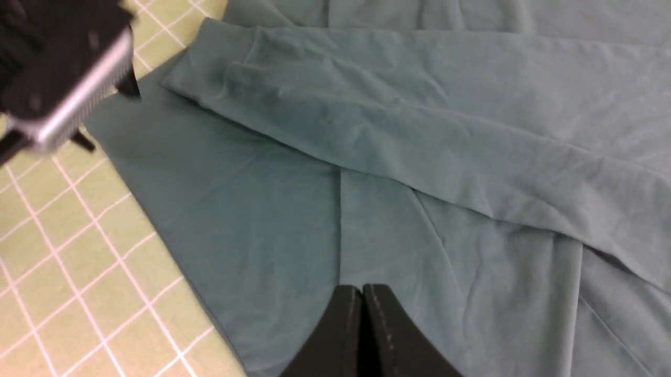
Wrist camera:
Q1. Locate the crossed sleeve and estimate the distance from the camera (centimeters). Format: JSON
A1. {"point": [367, 120], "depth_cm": 40.7}

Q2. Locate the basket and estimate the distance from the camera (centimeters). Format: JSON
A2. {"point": null, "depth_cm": null}

